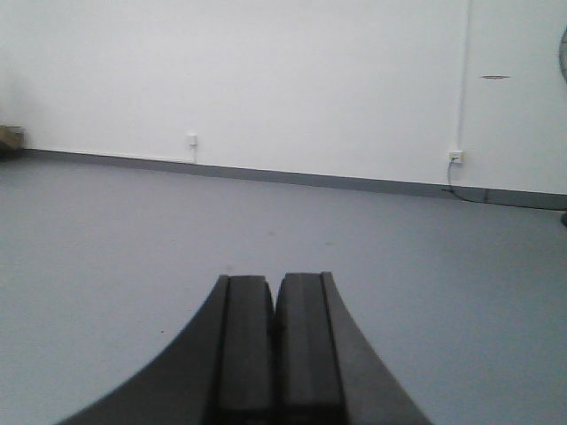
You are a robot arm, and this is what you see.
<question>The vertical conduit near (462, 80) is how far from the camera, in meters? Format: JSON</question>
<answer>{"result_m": 2.81}</answer>
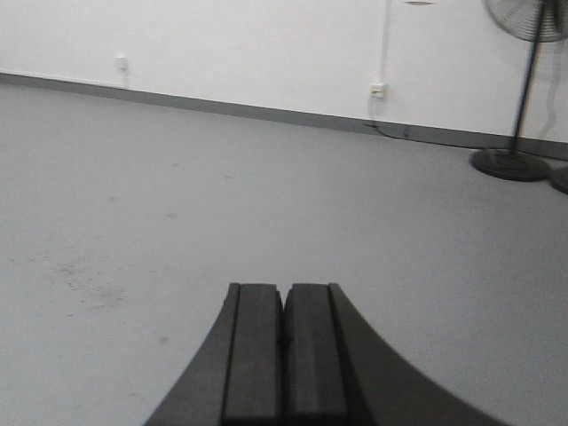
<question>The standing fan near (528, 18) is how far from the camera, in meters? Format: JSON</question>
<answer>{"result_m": 2.30}</answer>
